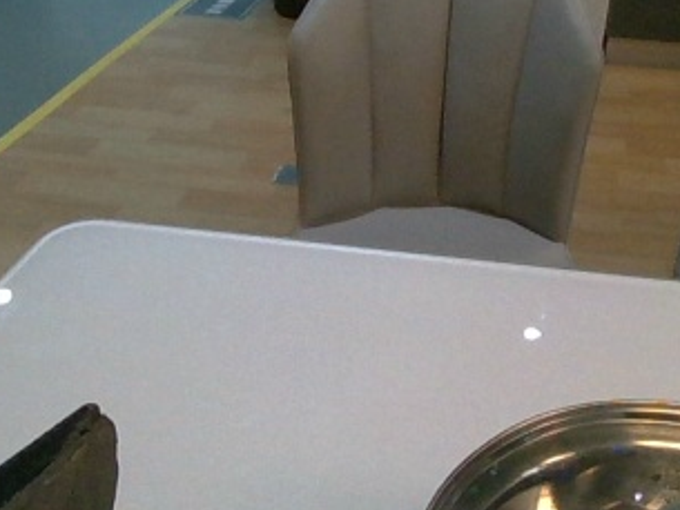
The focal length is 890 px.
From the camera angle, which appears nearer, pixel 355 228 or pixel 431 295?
pixel 431 295

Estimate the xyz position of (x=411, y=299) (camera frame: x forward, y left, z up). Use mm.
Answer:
(769, -62, -39)

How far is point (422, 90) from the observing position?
4.412ft

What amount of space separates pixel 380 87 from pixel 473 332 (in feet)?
2.250

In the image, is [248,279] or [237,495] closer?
[237,495]

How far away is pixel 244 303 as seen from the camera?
76.5cm

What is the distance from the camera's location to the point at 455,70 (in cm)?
133.0

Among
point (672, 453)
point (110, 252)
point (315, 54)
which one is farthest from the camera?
point (315, 54)

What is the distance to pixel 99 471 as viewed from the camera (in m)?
0.097

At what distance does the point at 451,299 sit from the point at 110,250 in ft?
1.060

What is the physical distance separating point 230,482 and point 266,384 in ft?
0.340

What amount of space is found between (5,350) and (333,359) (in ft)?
0.844

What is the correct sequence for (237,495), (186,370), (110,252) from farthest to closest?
1. (110,252)
2. (186,370)
3. (237,495)

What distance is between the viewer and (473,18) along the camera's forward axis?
1.285 meters

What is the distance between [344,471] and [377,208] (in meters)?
0.900

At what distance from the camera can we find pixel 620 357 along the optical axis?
69.2cm

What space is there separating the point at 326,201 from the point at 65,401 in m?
0.792

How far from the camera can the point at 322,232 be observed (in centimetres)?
142.4

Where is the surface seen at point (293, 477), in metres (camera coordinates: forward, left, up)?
(0.584, 0.030, -0.146)

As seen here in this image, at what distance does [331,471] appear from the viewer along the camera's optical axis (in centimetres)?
59.0

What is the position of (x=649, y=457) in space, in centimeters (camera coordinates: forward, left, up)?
(39.7, -14.1, -9.3)

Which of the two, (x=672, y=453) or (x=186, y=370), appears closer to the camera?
(x=672, y=453)

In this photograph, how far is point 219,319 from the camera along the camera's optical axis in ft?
2.448
